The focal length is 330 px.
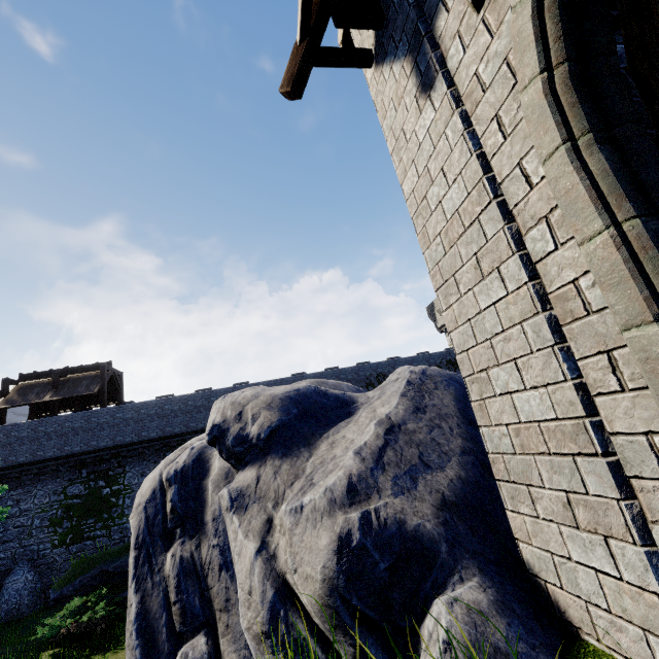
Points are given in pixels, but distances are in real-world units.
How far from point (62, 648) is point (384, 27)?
736 inches

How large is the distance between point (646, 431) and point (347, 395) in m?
3.82

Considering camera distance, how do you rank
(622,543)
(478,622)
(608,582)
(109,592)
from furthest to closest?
(109,592) > (478,622) > (608,582) > (622,543)

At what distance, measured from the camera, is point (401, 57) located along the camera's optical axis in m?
2.81

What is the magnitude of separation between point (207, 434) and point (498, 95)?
13.0 ft

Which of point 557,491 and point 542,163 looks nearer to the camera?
point 542,163

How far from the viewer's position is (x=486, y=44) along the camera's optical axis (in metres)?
1.95

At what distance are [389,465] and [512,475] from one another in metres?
0.96

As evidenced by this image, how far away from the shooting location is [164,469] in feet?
16.4

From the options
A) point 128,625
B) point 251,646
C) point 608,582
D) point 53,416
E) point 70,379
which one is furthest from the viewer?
point 70,379

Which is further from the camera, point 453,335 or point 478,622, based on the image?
point 453,335

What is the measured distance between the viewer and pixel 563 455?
5.81 feet

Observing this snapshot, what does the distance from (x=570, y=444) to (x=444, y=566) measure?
113 cm

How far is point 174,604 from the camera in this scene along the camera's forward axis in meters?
3.69

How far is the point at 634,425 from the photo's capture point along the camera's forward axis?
4.74ft

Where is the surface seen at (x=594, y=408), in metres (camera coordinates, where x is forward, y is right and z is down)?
(1.60, 1.29, 0.38)

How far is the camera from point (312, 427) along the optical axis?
388 centimetres

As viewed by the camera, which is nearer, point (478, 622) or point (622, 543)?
point (622, 543)

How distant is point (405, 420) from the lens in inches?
136

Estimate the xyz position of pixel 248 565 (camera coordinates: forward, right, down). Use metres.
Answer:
(2.60, -0.64, 1.86)

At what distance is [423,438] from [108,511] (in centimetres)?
2489

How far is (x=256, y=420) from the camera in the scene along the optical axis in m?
3.81

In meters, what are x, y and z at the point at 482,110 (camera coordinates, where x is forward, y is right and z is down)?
(2.06, 0.96, -1.37)
